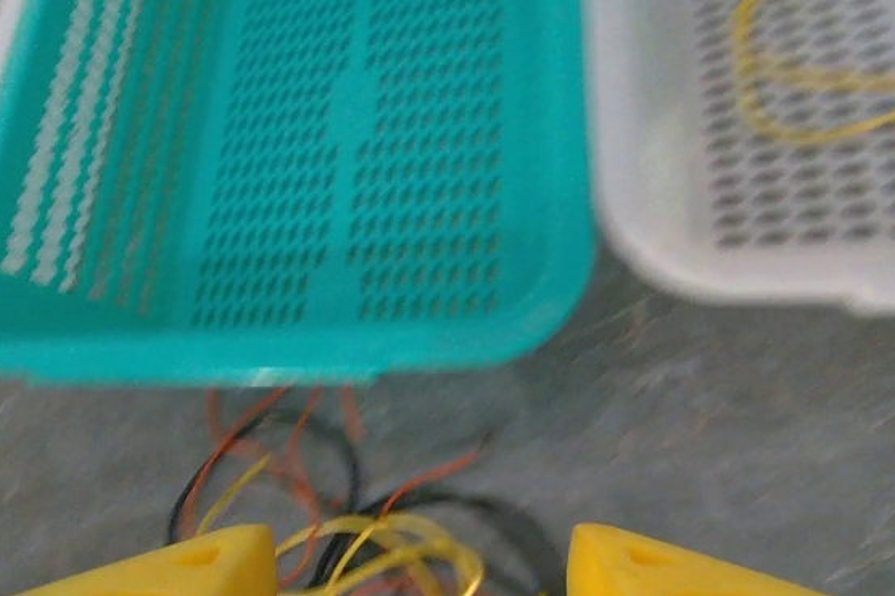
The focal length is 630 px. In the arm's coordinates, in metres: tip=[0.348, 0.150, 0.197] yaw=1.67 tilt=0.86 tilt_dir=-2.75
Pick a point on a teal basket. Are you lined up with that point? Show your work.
Teal basket: at (276, 157)
Where the gripper would land, going straight down: (566, 550)
Gap right in the picture ≈ -0.144 m
Gap up in the picture ≈ 0.211 m
Picture right, in the arm's axes = (cos(yaw), sin(yaw)) = (cos(1.67), sin(1.67)) = (-0.099, 0.995)
Picture up, in the arm's axes = (-sin(yaw), cos(yaw)) = (-0.995, -0.099)
Move = gap right × picture right + gap up × picture up = -0.144 × (-0.099, 0.995) + 0.211 × (-0.995, -0.099) = (-0.196, -0.164) m
New position = tip + move = (0.348, 0.150) + (-0.196, -0.164) = (0.152, -0.014) m
Distance to move = √((-0.196)² + (-0.164)²) = 0.256 m
Lined up (within 0.02 m)? 0.256 ≥ 0.02, so no
